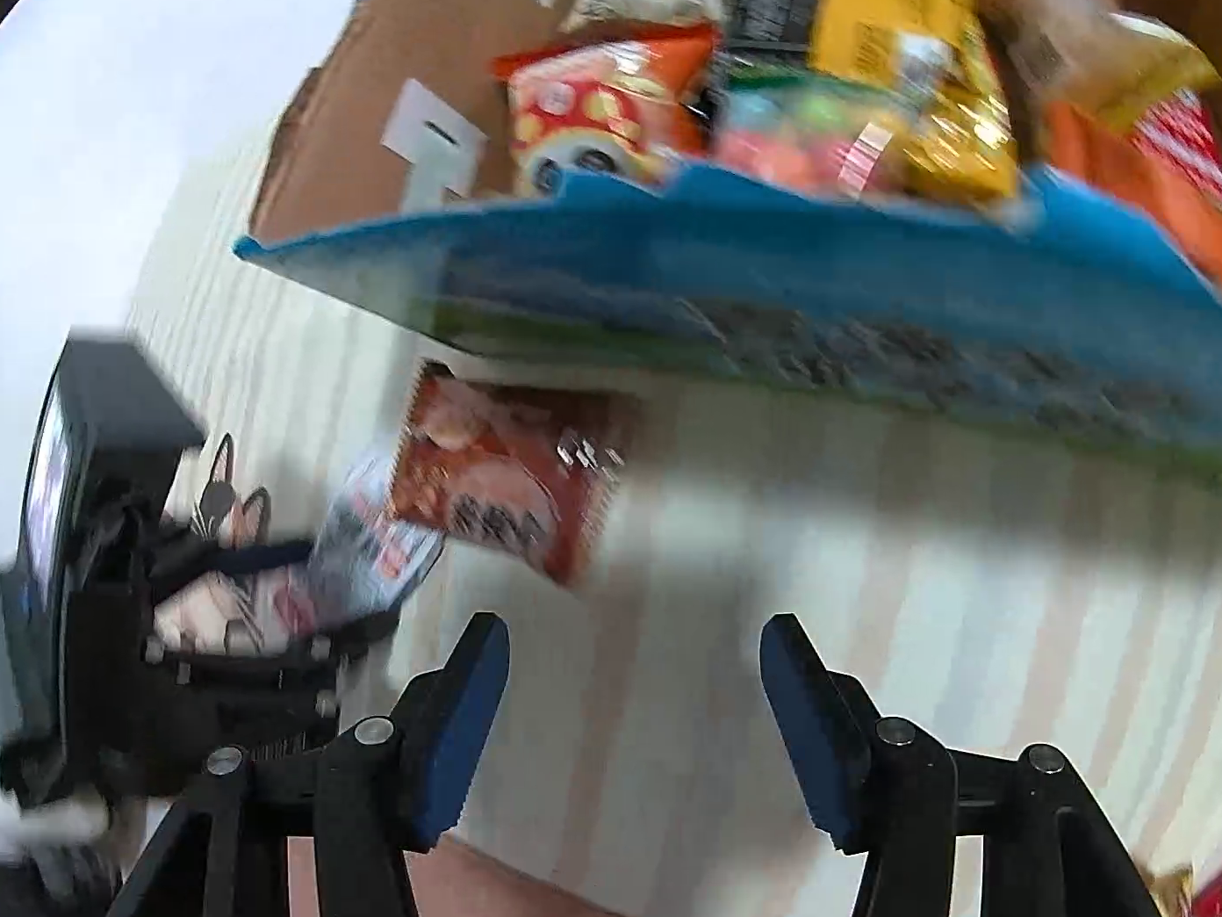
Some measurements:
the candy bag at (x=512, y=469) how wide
About 0.054 meters

